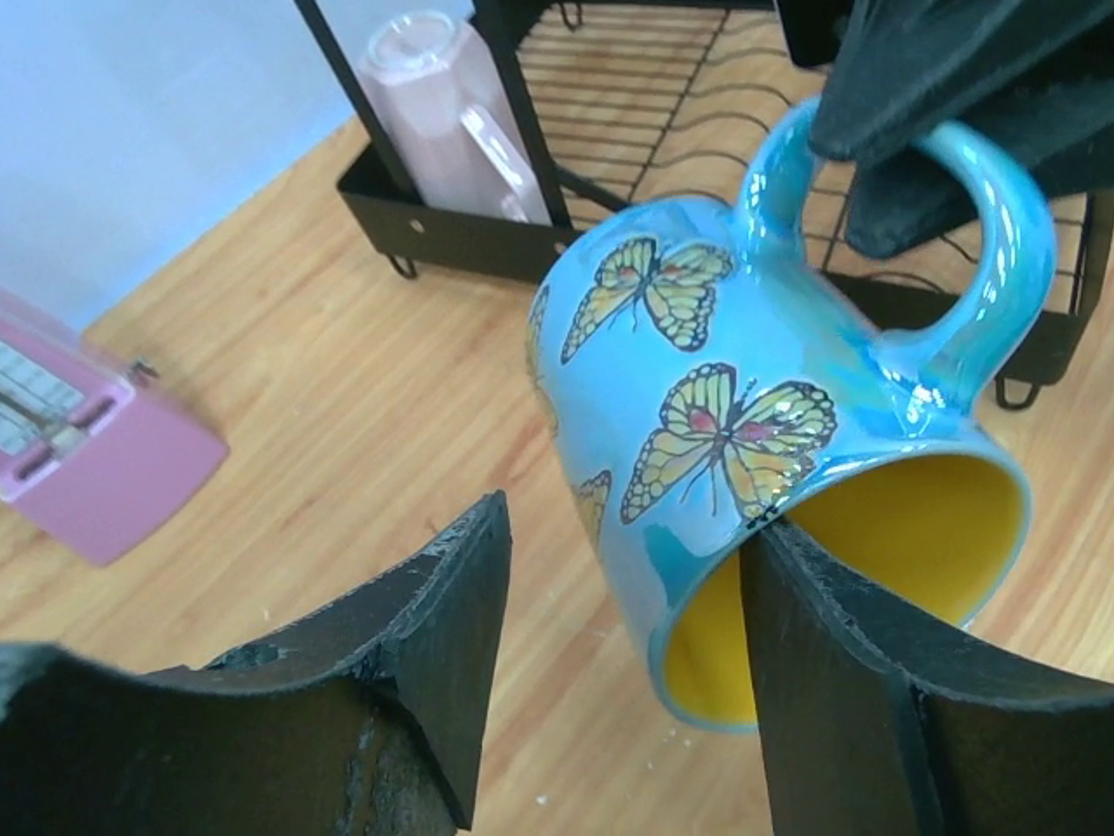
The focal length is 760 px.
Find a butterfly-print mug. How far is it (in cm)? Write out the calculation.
Location: (745, 410)
Edge pixels: (581, 514), (1052, 278)
Apparent size = √((1052 - 581)² + (514 - 278)²) = 527 px
Physical size ≈ 9.9 cm
Depth = focal length × physical size / apparent size = 760 × 9.9 / 527 = 14.3 cm
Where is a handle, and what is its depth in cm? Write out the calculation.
Location: (498, 148)
Edge pixels: (479, 107), (532, 222)
Apparent size = √((532 - 479)² + (222 - 107)²) = 127 px
Physical size ≈ 6.3 cm
Depth = focal length × physical size / apparent size = 760 × 6.3 / 127 = 37.7 cm
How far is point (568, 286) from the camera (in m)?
0.176
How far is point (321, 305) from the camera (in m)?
0.493
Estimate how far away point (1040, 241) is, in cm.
13.3
